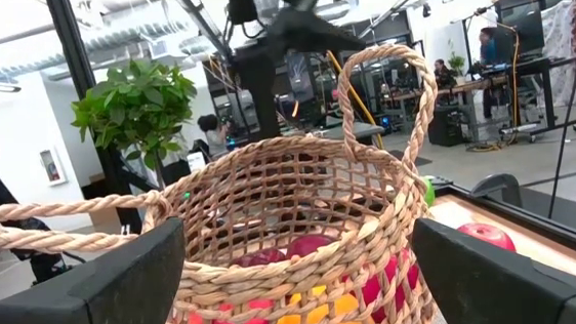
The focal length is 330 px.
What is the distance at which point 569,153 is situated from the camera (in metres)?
3.293

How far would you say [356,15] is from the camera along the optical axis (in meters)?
5.482

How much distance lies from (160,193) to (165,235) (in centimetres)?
25.4

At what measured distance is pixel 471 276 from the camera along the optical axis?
0.268ft

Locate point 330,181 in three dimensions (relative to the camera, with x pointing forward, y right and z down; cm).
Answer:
(46.0, 5.8, 2.8)

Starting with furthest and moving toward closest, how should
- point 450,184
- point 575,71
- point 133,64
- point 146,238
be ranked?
point 575,71, point 450,184, point 133,64, point 146,238

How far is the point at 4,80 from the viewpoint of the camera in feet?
15.016

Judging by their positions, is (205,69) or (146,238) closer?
(146,238)

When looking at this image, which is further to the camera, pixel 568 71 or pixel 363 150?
pixel 568 71

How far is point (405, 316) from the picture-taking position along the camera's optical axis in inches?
9.37

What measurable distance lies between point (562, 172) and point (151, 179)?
11.111 ft

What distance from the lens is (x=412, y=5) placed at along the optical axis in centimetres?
543.6

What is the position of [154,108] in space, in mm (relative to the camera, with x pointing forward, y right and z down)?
(568, -233, -93)

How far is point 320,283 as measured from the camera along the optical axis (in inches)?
7.88

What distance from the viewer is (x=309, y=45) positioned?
15.48 inches

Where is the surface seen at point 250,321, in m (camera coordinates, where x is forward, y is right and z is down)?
(0.195, -0.023, 0.096)

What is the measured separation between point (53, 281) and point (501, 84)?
4703 mm

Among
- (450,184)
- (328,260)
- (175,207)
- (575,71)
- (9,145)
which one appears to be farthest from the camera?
(9,145)

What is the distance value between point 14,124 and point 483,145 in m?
6.450

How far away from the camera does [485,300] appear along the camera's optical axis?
0.078 m

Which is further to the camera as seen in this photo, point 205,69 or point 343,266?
point 205,69

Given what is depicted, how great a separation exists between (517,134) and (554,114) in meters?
0.491

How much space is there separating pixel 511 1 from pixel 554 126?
1.543m
